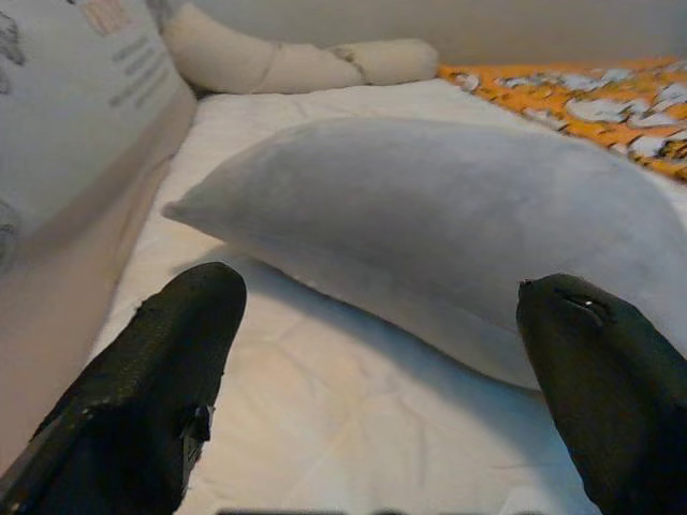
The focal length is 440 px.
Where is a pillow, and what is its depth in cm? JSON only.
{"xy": [413, 220], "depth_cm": 27.9}
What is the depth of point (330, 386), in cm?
32.3
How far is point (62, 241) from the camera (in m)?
0.36
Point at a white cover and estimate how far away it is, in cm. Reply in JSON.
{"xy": [341, 413], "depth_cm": 30.5}
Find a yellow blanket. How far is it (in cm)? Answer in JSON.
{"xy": [626, 106], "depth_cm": 91.9}
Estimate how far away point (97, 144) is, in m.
0.47
